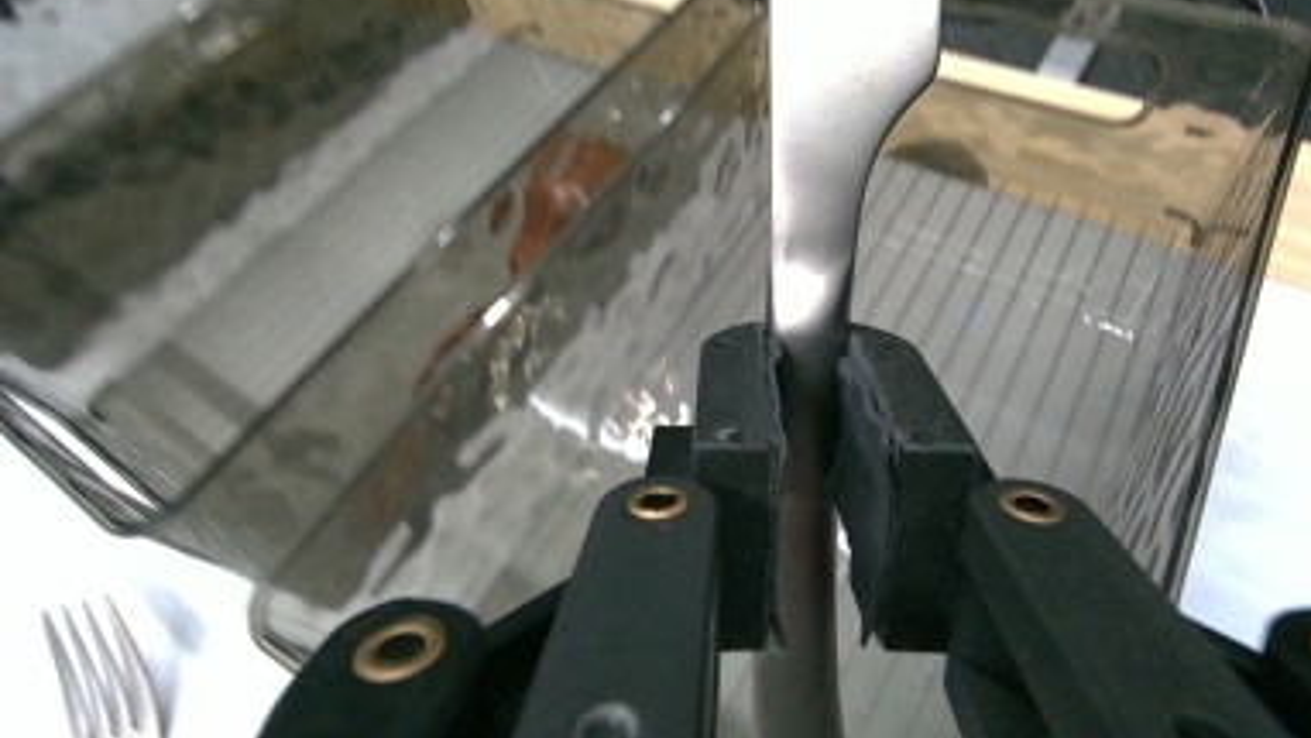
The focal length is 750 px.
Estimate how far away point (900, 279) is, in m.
0.263
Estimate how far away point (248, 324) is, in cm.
29.2
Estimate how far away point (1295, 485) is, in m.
0.208
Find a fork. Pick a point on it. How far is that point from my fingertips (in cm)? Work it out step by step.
Where the fingertips would meet: pixel (785, 373), depth ≈ 11.2 cm
Fork: pixel (97, 664), depth ≈ 22.4 cm
Ahead = object depth - fingertip depth = 22.4 - 11.2 = 11.2 cm
Right of the fingertips ≈ -19.9 cm
Down from the fingertips ≈ 9.5 cm
Total distance = sqrt(ahead^2 + right^2 + down^2) = sqrt(11.2^2 + (-19.9)^2 + 9.5^2) = 24.7 cm
